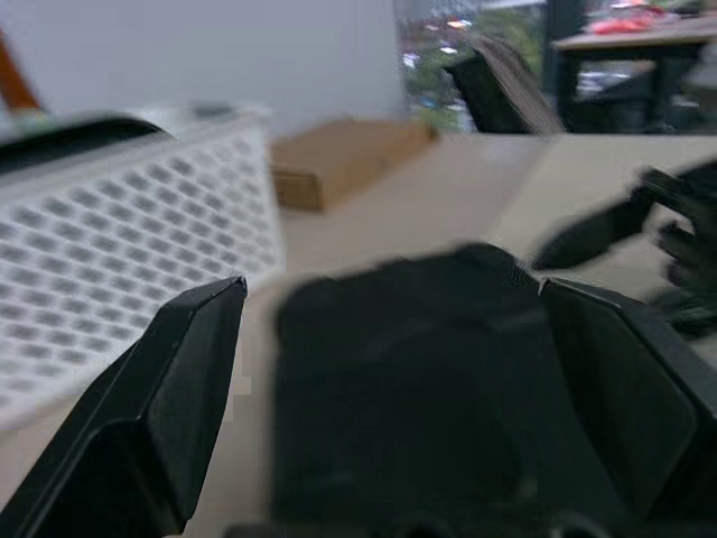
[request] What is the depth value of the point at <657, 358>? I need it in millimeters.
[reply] Depth: 67 mm.
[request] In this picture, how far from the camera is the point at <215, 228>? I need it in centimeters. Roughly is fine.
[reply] Depth: 30 cm.
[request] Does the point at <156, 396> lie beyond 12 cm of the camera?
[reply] Nope
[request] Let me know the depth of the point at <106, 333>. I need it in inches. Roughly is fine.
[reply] Roughly 11 in.
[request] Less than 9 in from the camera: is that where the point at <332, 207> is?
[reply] Nope
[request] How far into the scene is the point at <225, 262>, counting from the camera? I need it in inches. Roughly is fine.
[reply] 12 in.
